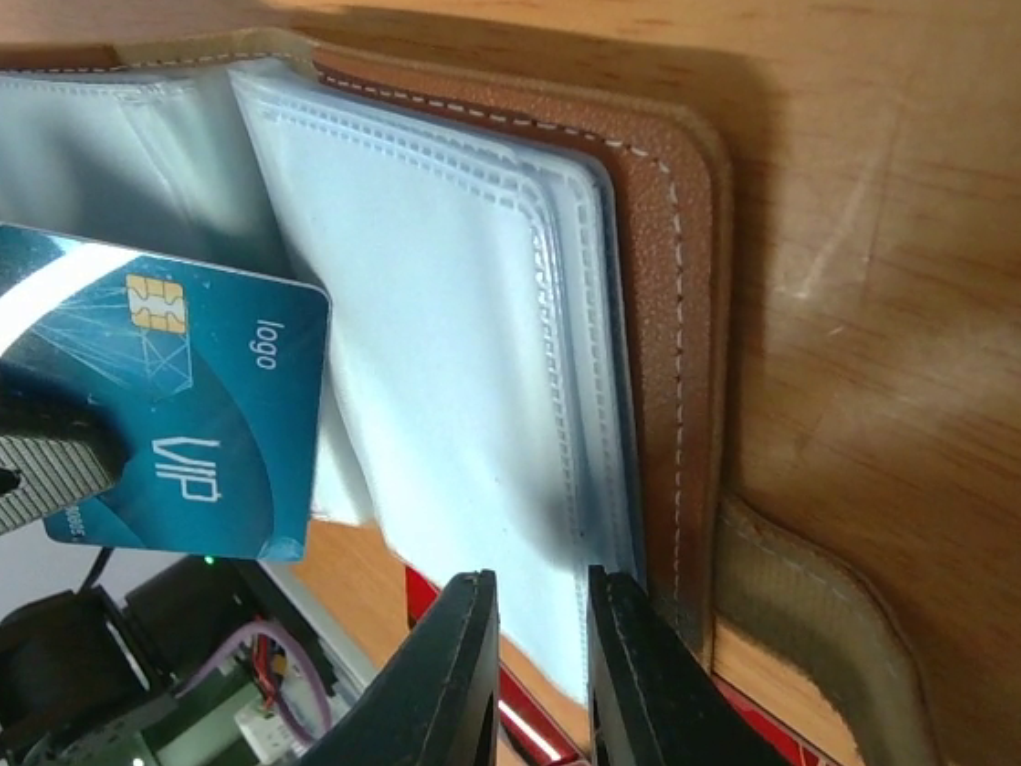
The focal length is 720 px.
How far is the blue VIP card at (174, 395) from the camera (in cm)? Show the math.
Real size ≈ 5.6 cm
Edge pixels: (1, 378), (316, 409)
Size in pixels = √((316 − 1)² + (409 − 378)²) = 317 px
Depth = focal length × real size / size in pixels = 720 × 5.6 / 317 = 12.7 cm
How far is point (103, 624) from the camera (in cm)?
41.4
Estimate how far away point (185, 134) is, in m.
0.10
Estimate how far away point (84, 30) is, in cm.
16.8
